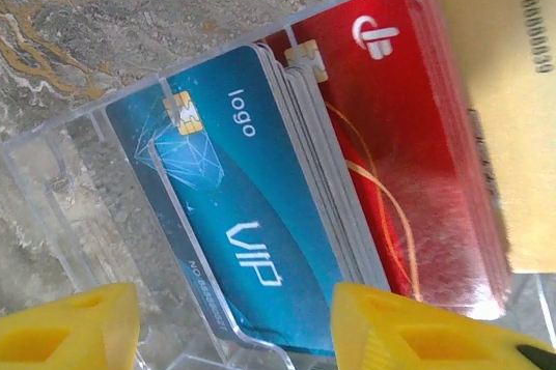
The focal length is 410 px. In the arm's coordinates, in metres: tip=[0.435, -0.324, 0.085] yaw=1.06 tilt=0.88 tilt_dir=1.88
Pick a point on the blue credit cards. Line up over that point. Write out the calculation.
Blue credit cards: at (246, 224)
Where the gripper would land: (117, 273)
Error right in the picture ≈ 0.012 m
Error up in the picture ≈ 0.018 m
Picture right, in the arm's axes = (cos(yaw), sin(yaw)) = (cos(1.06), sin(1.06)) = (0.489, 0.872)
Picture up, in the arm's axes = (-sin(yaw), cos(yaw)) = (-0.872, 0.489)
Move = error right * picture right + error up * picture up = 0.012 * (0.489, 0.872) + 0.018 * (-0.872, 0.489) = (-0.010, 0.019) m
Target = tip + move = (0.435, -0.324) + (-0.010, 0.019) = (0.425, -0.305) m
Distance to move = sqrt((-0.010)^2 + 0.019^2) = 0.021 m
Lined up before moving (within 0.02 m)? 0.021 >= 0.02, so no
